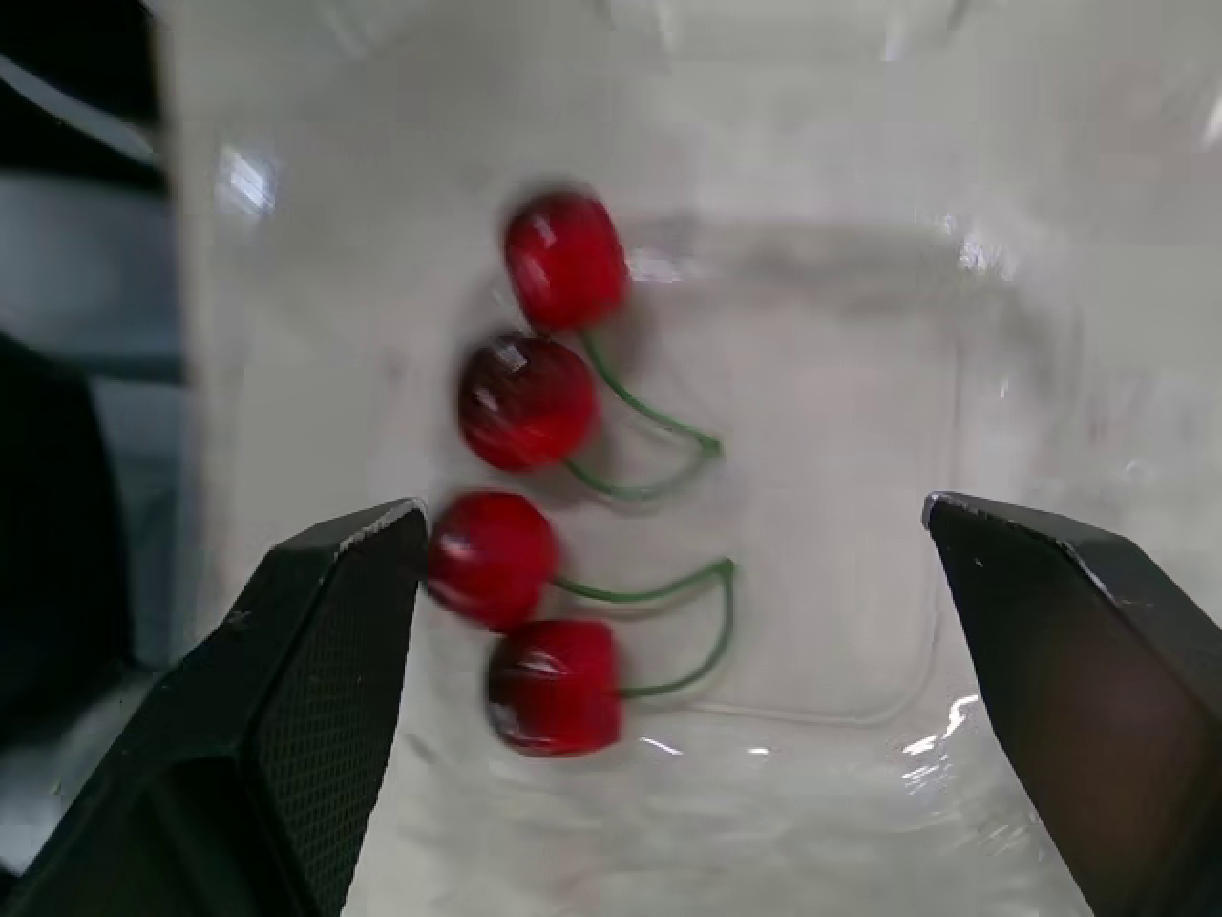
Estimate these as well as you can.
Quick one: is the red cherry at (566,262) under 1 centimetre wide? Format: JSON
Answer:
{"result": false}
